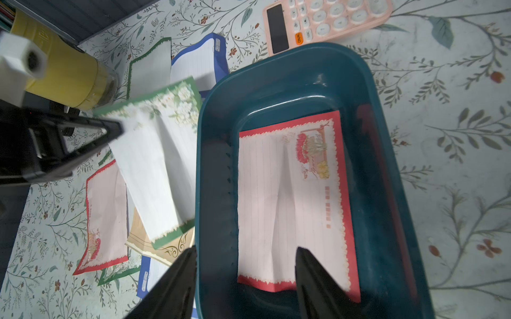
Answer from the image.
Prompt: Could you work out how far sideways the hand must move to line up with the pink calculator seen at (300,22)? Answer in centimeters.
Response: Right 6.6 cm.

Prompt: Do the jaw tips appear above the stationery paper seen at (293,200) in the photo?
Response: No.

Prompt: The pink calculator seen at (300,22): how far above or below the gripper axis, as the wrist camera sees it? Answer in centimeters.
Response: Up 12.9 cm.

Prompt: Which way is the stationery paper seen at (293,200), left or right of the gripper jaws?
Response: Right.

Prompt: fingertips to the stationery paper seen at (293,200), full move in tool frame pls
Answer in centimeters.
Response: Right 4.9 cm / down 4.0 cm / forward 9.5 cm.

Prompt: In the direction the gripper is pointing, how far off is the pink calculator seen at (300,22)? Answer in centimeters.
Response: 21.7 cm.

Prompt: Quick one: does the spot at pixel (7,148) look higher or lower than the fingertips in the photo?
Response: Higher.

